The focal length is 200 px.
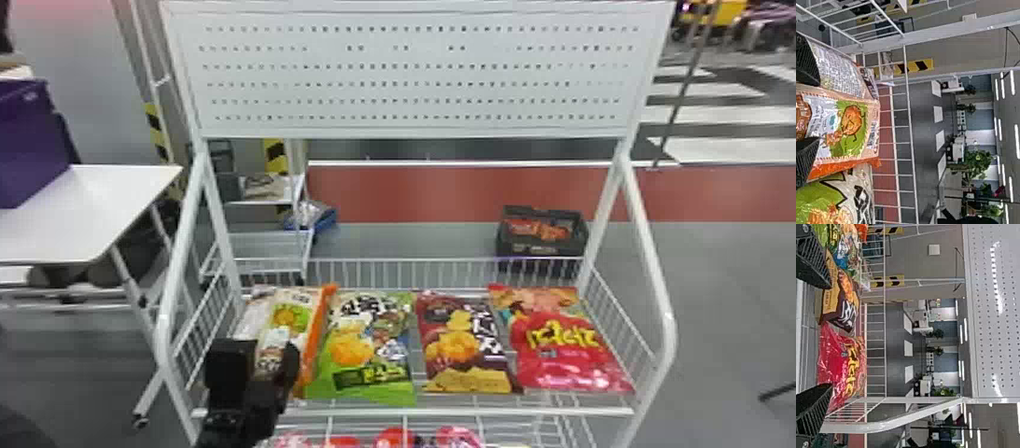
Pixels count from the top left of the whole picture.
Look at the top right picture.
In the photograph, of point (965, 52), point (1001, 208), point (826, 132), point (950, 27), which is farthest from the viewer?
point (1001, 208)

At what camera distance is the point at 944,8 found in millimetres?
1844

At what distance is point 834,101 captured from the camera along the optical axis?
0.21 m

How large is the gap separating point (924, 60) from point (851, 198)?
1.85m

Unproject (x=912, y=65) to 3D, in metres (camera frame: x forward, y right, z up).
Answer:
(2.044, 0.047, 0.465)

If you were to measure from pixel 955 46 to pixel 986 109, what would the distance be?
6307 mm

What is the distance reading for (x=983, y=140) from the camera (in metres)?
7.81

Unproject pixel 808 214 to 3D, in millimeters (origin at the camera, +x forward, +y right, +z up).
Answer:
(175, -90, -93)

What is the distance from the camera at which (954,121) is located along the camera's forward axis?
26.387 ft

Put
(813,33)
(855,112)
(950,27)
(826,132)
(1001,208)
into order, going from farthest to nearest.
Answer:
(1001,208) → (813,33) → (950,27) → (855,112) → (826,132)

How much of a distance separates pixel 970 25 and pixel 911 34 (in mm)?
89

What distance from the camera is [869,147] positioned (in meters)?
0.28

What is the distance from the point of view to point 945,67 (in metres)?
1.95

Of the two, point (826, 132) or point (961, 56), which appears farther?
point (961, 56)

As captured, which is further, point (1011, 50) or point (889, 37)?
point (1011, 50)

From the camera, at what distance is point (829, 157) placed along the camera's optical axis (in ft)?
0.69

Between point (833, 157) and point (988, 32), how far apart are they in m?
1.95

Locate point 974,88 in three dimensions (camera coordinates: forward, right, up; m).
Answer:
(7.878, 2.502, 0.902)

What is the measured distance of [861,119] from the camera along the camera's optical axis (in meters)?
0.26

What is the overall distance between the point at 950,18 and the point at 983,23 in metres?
1.81

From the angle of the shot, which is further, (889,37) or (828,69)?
(889,37)

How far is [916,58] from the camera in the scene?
202.6 centimetres
